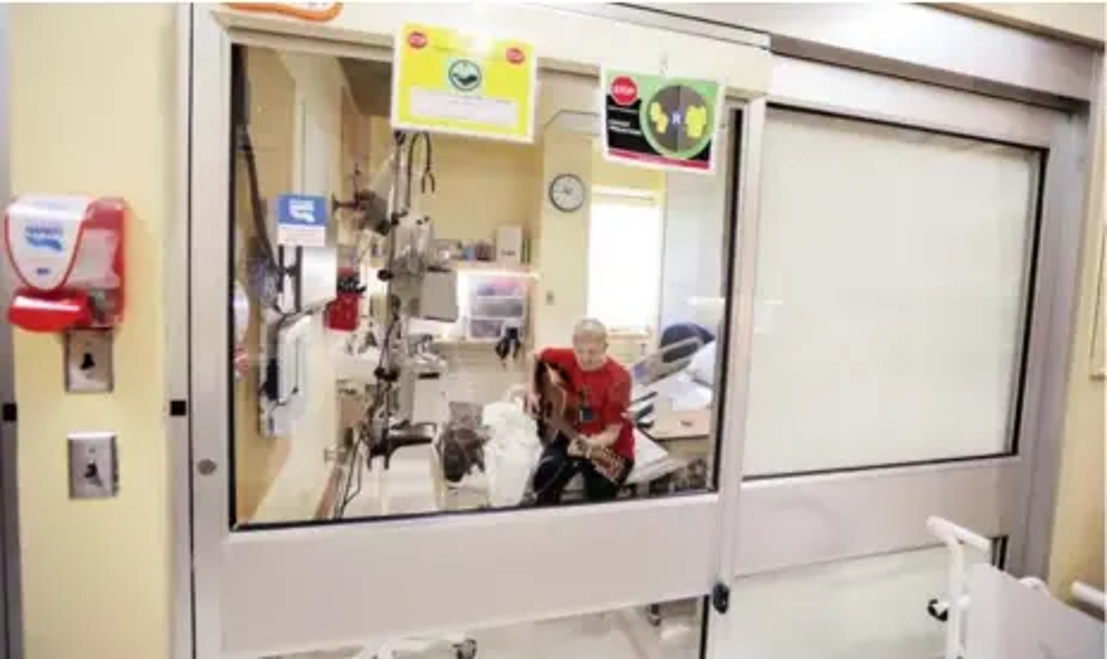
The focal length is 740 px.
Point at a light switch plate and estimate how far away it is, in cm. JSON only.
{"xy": [94, 466], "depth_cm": 121.1}
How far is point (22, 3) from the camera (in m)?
1.144
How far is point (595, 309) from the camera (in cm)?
171.1
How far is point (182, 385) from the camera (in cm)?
124.3
